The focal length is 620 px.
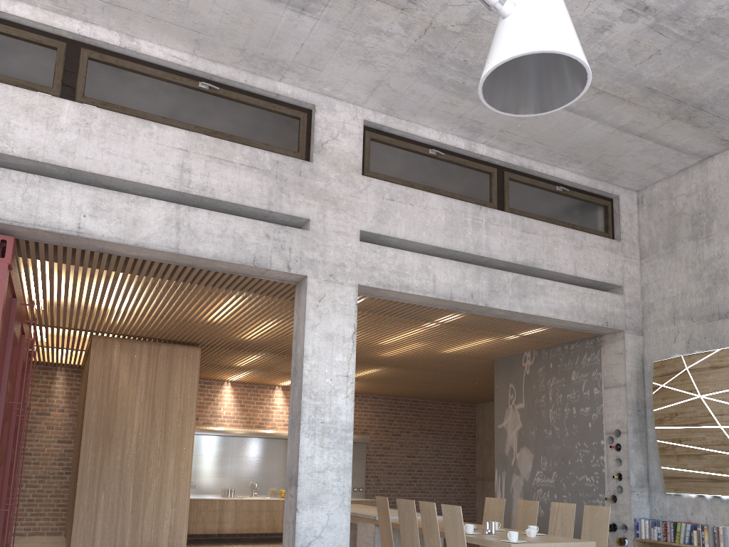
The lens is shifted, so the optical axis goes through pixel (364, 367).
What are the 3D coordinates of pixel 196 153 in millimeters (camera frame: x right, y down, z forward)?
(-1486, -1897, 5533)

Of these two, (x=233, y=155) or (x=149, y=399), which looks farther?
(x=149, y=399)

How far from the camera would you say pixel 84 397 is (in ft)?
32.1

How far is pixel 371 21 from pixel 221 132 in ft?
5.40

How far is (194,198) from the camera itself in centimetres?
555

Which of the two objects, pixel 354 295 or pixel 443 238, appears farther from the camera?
pixel 443 238

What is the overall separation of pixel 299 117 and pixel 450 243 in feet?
6.55

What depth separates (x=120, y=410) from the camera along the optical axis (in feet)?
28.3

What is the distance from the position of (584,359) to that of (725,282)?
1.89 meters

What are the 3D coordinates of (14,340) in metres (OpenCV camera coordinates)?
(-3.44, -0.27, 6.13)

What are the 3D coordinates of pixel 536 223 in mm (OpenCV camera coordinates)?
(1985, -1657, 7206)

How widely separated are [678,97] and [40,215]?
5884 millimetres

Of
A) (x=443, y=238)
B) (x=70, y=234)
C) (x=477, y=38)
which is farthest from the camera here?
(x=443, y=238)

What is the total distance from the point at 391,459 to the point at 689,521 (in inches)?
333

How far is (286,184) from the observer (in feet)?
19.3

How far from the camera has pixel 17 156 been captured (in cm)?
489

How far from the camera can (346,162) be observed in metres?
6.20

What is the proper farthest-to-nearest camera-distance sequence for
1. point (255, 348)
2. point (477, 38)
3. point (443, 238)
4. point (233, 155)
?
point (255, 348) > point (443, 238) > point (233, 155) > point (477, 38)

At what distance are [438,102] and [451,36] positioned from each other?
966 millimetres

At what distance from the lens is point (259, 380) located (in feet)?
42.7

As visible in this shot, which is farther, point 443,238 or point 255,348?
point 255,348

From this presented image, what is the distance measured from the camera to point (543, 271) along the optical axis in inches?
285

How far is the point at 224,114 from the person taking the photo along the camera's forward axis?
5809 millimetres
